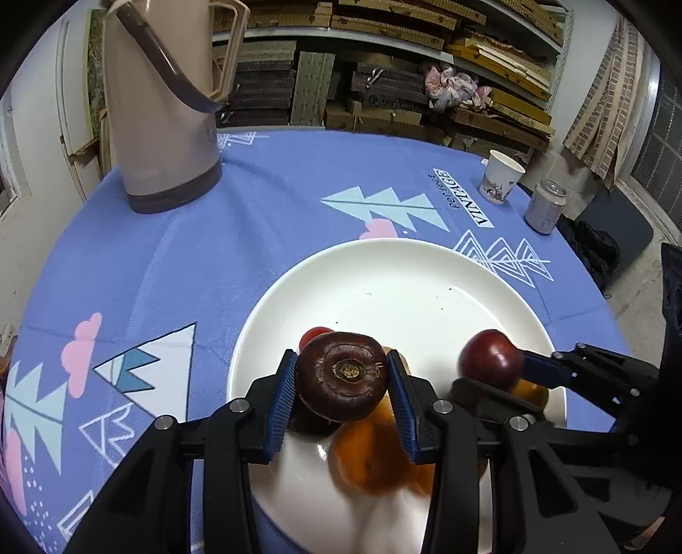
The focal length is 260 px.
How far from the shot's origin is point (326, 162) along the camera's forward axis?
38.9 centimetres

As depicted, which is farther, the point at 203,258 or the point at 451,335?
the point at 203,258

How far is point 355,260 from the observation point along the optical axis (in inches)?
8.57

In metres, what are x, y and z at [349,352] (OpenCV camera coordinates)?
(0.003, 0.027, 0.114)

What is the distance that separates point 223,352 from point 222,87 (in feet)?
1.052

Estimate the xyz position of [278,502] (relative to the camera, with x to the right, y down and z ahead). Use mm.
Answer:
(-33, 111, 101)

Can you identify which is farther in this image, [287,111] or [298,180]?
[287,111]

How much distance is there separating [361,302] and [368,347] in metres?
0.099

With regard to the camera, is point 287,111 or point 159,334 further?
point 287,111

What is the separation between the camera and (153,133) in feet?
0.663

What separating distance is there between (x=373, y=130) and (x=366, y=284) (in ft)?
3.933

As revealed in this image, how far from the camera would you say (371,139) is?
1.602 feet

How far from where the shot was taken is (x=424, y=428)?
70 mm

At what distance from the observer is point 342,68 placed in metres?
1.059

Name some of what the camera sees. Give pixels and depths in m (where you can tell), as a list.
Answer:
- drink can [545, 207]: 0.335 m
- beige thermos jug [166, 106]: 0.186 m
- dark brown mangosteen [342, 375]: 0.107 m
- paper cup [502, 177]: 0.361 m
- blue patterned cloth [192, 255]: 0.236 m
- small red tomato [314, 335]

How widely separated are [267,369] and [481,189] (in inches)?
18.31

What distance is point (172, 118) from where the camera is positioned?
20.3 cm

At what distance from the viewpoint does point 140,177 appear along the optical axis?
23.7 centimetres
